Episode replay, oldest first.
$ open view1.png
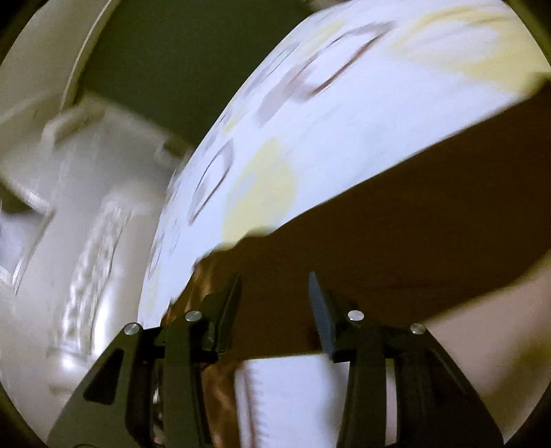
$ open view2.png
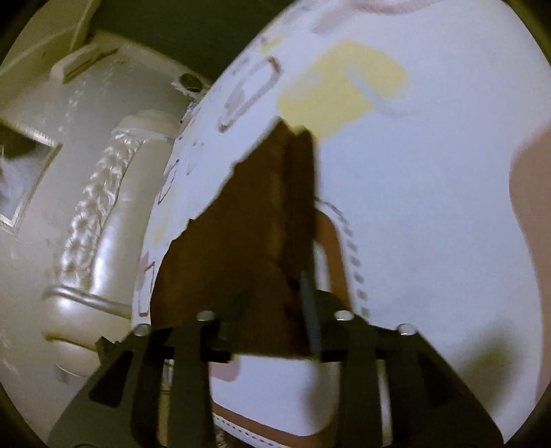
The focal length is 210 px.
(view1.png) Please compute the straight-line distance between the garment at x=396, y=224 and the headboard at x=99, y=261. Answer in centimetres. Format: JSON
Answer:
{"value_cm": 158.5}
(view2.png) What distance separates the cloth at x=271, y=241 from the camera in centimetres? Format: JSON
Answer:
{"value_cm": 19.3}
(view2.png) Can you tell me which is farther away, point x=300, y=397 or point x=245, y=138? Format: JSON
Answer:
{"value": "point x=245, y=138"}
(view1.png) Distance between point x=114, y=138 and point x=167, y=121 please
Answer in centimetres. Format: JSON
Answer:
{"value_cm": 80.4}
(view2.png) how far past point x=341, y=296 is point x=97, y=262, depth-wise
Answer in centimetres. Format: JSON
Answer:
{"value_cm": 66.5}
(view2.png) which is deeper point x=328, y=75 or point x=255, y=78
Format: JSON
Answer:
{"value": "point x=255, y=78"}
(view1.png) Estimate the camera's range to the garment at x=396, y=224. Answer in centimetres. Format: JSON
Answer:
{"value_cm": 13.0}
